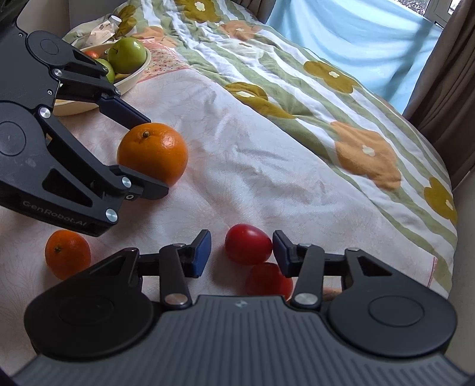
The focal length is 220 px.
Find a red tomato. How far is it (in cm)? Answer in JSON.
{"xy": [248, 246], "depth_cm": 14.8}
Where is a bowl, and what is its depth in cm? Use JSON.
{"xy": [63, 107], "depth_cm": 18.1}
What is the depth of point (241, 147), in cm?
22.7
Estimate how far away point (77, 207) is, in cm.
7.6
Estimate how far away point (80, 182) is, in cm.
8.2
